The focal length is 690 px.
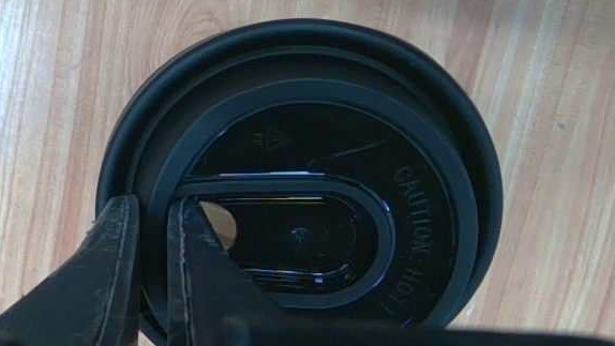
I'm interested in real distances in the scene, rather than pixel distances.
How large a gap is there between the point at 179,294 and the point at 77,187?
0.176 meters

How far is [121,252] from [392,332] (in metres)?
0.078

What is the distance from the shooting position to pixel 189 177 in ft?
0.447

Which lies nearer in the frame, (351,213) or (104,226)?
(104,226)

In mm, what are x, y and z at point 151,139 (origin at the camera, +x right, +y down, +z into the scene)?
(-32, -7, 140)

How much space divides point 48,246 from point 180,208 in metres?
0.149

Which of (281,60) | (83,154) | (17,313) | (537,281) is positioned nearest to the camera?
(17,313)

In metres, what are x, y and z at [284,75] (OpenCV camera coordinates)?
(-0.005, -0.019, 0.137)

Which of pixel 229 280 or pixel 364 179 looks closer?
pixel 229 280

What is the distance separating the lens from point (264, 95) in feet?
0.441

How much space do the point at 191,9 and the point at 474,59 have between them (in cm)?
10.8

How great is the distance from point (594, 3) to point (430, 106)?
0.527ft

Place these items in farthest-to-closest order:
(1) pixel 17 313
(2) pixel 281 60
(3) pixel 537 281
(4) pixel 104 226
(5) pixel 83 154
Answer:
(3) pixel 537 281
(5) pixel 83 154
(2) pixel 281 60
(4) pixel 104 226
(1) pixel 17 313

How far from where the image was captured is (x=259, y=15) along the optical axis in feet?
0.823

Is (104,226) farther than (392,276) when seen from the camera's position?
No

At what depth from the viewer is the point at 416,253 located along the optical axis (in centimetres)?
15.1

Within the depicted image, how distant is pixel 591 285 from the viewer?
1.065 ft

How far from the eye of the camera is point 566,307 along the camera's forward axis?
0.326 metres

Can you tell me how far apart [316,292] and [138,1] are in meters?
0.138

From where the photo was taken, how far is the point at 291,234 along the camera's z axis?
0.147m

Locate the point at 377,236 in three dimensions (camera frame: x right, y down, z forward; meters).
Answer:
(0.013, 0.013, 0.147)

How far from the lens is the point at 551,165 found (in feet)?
0.984

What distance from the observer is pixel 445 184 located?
0.485 feet
